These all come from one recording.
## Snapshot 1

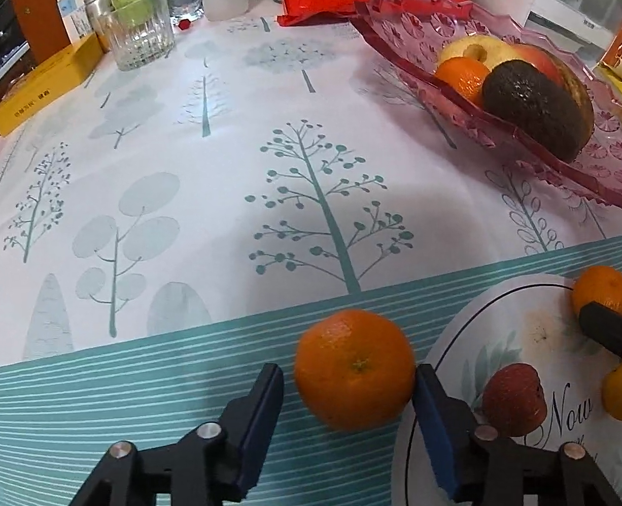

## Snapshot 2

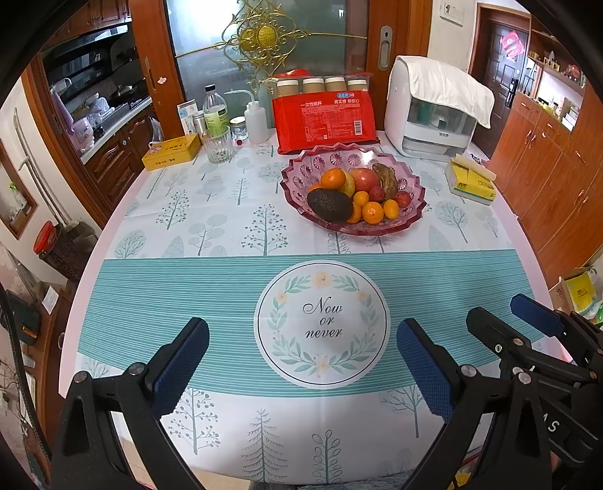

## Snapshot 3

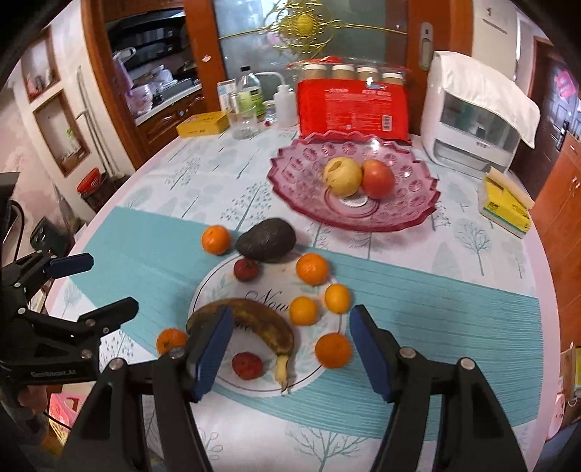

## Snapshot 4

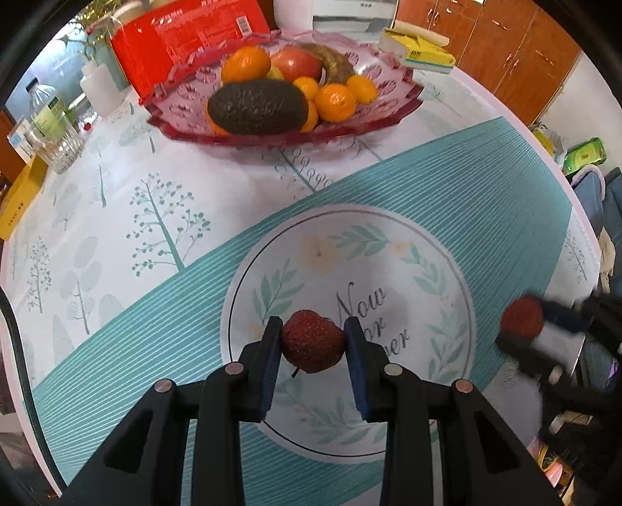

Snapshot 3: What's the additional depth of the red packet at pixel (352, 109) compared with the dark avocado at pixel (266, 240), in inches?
6 inches.
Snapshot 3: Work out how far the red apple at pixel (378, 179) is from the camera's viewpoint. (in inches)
13 inches.
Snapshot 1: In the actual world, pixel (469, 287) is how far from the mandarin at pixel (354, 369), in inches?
3 inches.
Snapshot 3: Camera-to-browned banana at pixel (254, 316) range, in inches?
9 inches.
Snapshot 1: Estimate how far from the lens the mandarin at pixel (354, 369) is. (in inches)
4 inches.
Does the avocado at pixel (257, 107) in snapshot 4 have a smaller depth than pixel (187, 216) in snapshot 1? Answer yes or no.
Yes.
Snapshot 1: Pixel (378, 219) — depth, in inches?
6 inches.
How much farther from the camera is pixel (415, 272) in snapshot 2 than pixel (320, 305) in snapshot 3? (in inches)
4 inches.
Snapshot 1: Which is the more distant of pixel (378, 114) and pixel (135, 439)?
Pixel (378, 114).
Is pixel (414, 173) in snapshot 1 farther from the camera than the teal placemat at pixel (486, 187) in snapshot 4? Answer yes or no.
No.
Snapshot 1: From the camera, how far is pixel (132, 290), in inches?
6 inches.
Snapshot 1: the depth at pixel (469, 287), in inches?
6 inches.
